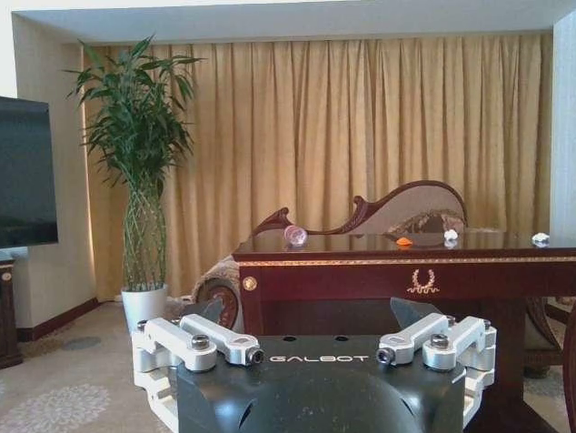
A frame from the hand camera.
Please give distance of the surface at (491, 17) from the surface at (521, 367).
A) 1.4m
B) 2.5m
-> B
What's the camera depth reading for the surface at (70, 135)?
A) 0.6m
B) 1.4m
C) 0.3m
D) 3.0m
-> D
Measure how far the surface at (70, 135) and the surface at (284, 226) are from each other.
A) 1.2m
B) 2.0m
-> B
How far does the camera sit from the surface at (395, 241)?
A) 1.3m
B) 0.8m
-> A
